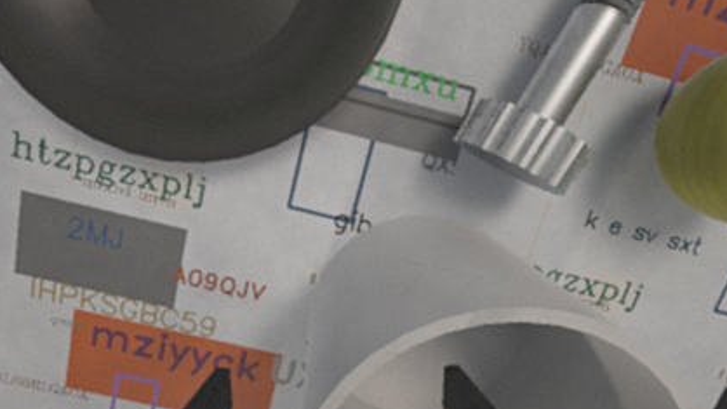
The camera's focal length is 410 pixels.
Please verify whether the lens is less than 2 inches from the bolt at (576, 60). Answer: No
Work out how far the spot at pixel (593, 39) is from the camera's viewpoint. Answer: Approximately 5.0 inches
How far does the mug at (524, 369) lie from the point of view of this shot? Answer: Approximately 6.4 inches
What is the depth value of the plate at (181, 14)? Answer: Approximately 5.4 inches
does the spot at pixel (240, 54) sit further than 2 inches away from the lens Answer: Yes
